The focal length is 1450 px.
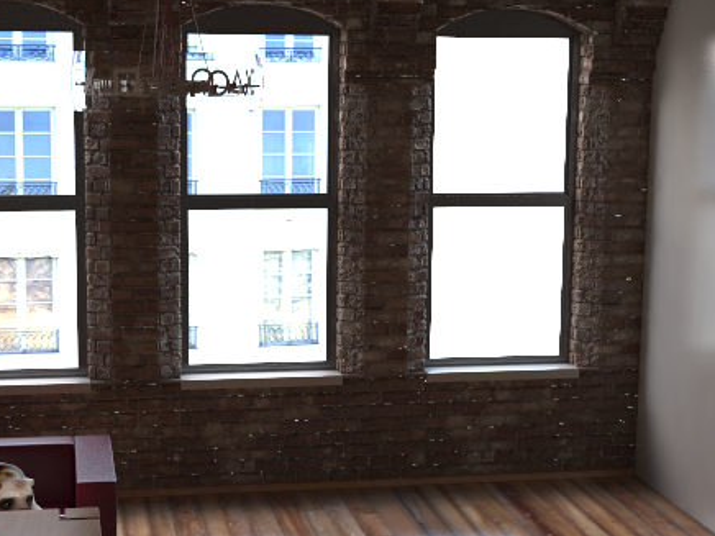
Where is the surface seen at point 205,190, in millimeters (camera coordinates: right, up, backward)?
(-884, 449, -8450)

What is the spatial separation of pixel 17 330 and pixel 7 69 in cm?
149

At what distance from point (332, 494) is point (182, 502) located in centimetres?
88

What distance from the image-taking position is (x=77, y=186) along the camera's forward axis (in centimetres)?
829

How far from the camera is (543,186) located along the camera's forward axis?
8860 millimetres

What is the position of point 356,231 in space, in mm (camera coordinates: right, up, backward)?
(-6, 210, -8489)

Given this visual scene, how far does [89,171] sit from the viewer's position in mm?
8163

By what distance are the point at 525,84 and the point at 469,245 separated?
40.0 inches

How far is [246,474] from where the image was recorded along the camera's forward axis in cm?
854

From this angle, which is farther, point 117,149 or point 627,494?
point 627,494

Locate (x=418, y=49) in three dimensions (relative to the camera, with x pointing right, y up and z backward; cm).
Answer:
(35, 125, -834)

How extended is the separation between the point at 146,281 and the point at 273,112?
1.23 meters

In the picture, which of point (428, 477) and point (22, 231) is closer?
point (22, 231)

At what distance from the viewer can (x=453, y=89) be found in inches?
341

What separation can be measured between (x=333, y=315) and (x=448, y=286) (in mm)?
727

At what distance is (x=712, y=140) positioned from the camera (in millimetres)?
7913

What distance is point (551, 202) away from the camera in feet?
29.0

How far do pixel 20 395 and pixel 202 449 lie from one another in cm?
110

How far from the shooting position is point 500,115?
8.74m

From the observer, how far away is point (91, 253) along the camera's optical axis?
8.24 m
